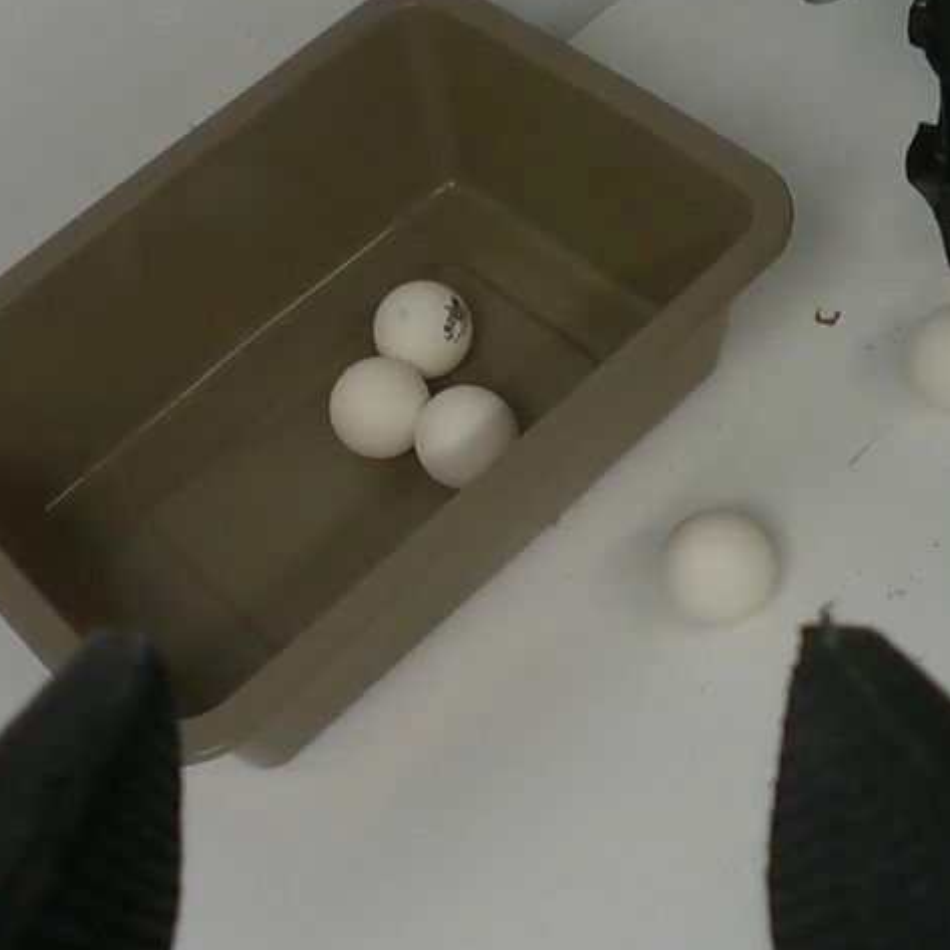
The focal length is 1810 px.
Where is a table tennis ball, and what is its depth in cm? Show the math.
Location: (422, 316)
Edges: (379, 303), (469, 348)
Size in pixels = √((469 − 379)² + (348 − 303)²) = 101 px
Real size ≈ 4.0 cm
Distance = focal length × real size ÷ size in pixels = 1810 × 4.0 ÷ 101 = 71.7 cm
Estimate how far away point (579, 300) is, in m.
0.750
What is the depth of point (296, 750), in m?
0.644
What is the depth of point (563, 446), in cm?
60.1
